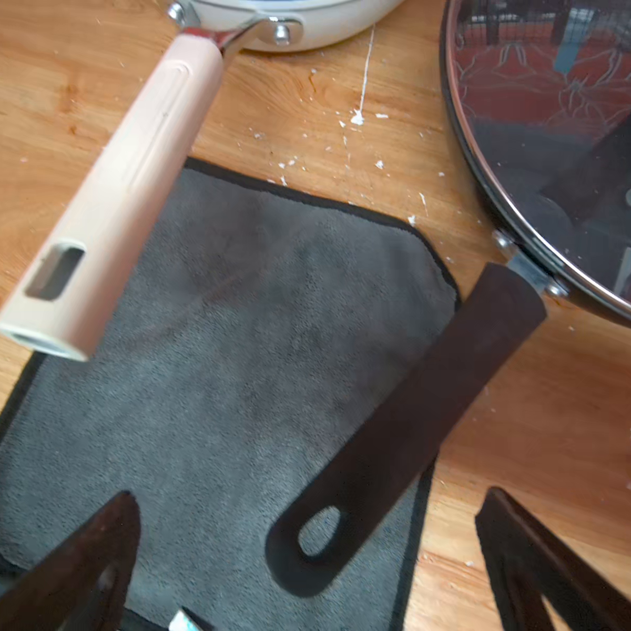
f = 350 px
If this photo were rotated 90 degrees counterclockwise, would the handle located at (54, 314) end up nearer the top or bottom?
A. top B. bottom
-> B
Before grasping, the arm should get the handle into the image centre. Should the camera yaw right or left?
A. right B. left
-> B
